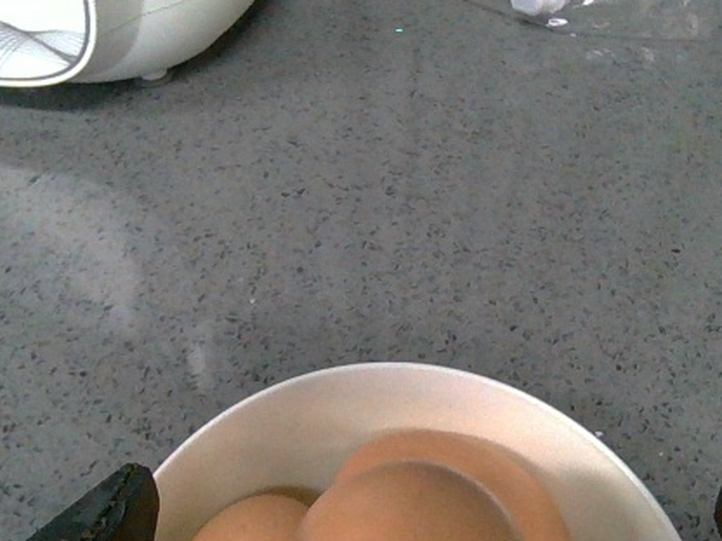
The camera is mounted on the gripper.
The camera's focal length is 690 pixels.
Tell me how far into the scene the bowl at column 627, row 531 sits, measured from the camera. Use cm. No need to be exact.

Its depth is about 14 cm.

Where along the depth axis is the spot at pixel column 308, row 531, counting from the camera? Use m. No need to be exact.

Somewhere near 0.10 m.

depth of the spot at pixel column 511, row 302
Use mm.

Close to 234 mm.

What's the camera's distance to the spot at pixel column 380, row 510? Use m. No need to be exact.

Looks like 0.09 m.

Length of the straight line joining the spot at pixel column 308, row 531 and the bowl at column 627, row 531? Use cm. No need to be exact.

Around 7 cm.

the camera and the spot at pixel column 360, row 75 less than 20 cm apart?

Nope.

